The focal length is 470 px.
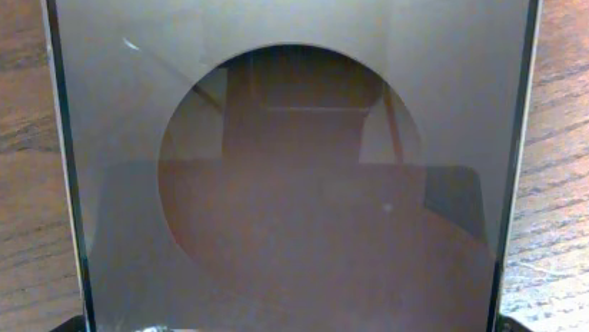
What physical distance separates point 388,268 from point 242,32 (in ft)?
0.170

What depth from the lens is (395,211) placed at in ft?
0.291

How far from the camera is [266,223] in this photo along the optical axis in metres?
0.088

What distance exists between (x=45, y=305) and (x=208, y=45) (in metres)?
0.063

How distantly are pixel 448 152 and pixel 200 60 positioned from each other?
48 mm

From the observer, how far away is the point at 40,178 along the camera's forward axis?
88mm

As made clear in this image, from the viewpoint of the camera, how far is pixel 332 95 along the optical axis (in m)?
0.084

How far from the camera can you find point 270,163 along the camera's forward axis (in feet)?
0.281

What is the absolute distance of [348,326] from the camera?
0.092 metres

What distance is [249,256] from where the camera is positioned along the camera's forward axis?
0.291ft

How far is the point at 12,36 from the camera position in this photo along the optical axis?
0.268ft

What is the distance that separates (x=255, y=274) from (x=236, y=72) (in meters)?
0.038

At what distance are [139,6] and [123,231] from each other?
0.040 metres

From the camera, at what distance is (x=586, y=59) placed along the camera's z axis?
86 millimetres

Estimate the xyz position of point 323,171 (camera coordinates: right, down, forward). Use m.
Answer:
(0.005, 0.001, 0.087)

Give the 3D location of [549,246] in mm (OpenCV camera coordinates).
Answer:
(52, 17, 94)

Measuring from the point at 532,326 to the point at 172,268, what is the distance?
7.7 centimetres

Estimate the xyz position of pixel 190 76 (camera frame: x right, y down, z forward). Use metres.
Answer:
(-0.018, -0.016, 0.082)
